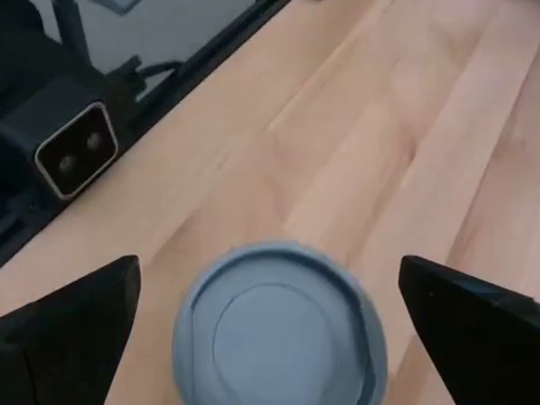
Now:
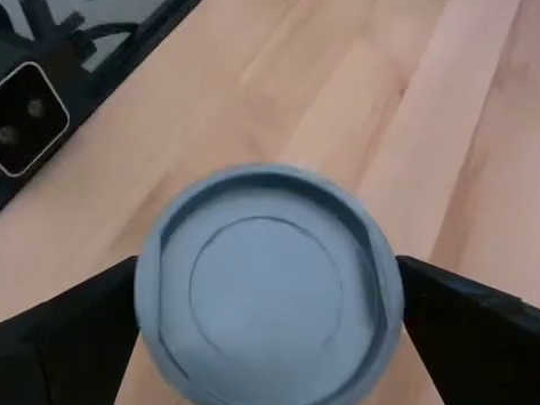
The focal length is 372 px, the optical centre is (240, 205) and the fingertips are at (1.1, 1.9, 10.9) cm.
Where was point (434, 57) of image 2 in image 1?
[442, 127]
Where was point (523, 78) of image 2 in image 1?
[520, 153]
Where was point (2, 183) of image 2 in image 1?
[50, 202]
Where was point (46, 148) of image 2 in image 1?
[94, 175]
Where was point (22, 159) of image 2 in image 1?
[73, 183]
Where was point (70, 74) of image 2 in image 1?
[123, 110]
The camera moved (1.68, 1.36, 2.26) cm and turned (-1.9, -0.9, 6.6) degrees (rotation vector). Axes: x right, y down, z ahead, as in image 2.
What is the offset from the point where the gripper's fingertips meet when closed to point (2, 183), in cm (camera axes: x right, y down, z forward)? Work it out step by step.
In image 1: (50, 202)
Lens distortion: small
With the camera's turn undone = (50, 202) rotated by (1.9, 0.9, -6.6) degrees = (58, 211)
Shift in x = 58 - 2 = 56 px
Pixels from centre = 58 - 240 = -182 px
Depth = (focal length × move right - pixels from centre × move ahead) / shift = (372 × 1.68 - (-182) × 2.26) / 56 = (624.96 - (-411.32)) / 56 = 1036.28 / 56 = 18.5 cm
Right of the camera = (x - centre x) × depth / focal length = (2 - 240) × 18.5 / 372 = -11.8 cm
Down from the camera = (y - centre y) × depth / focal length = (183 - 205) × 18.5 / 372 = -1.1 cm
From the fingertips = (right, down, depth) - fingertips = (-11.8, -1.1, 18.5) - (1.1, 1.9, 10.9) = (-12.9, -3.0, 7.6) cm
Between the fingers? no
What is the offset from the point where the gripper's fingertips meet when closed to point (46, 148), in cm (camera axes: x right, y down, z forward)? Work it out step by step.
In image 1: (94, 175)
Lens distortion: small
With the camera's turn undone = (94, 175) rotated by (1.9, 0.9, -6.6) degrees = (97, 179)
Shift in x = 97 - 46 = 51 px
Pixels from centre = 97 - 240 = -143 px
Depth = (focal length × move right - pixels from centre × move ahead) / shift = (372 × 1.68 - (-143) × 2.26) / 51 = (624.96 - (-323.18)) / 51 = 948.14 / 51 = 18.6 cm
Right of the camera = (x - centre x) × depth / focal length = (46 - 240) × 18.6 / 372 = -9.7 cm
Down from the camera = (y - centre y) × depth / focal length = (148 - 205) × 18.6 / 372 = -2.9 cm
From the fingertips = (right, down, depth) - fingertips = (-9.7, -2.9, 18.6) - (1.1, 1.9, 10.9) = (-10.8, -4.8, 7.7) cm
Between the fingers? no
